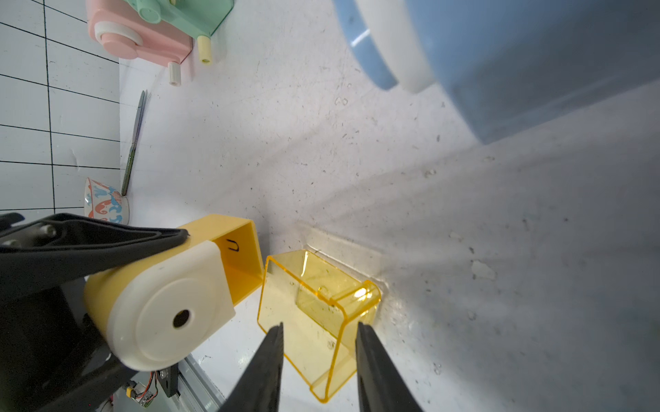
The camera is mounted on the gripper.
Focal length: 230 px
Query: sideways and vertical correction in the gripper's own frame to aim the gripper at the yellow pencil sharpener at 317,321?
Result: The gripper should go 0.3 cm to the left and 4.1 cm down.
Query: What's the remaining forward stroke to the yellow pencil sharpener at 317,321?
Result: About 4.0 cm along the axis.
